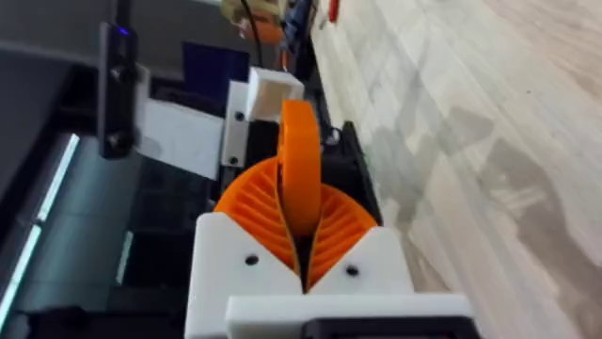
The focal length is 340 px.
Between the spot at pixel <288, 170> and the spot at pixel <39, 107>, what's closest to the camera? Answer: Closer: the spot at pixel <288, 170>
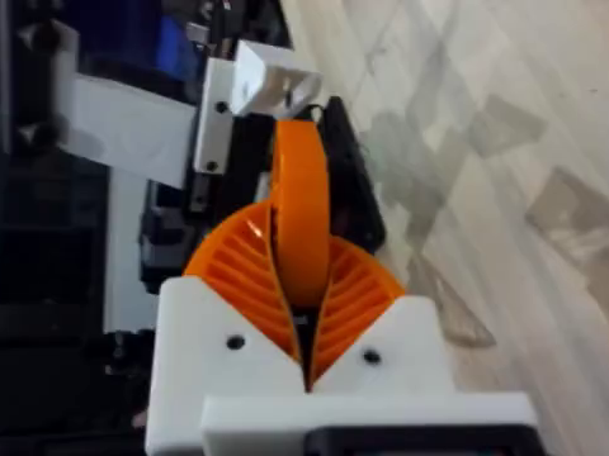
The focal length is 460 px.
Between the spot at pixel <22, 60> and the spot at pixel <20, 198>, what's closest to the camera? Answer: Closer: the spot at pixel <22, 60>
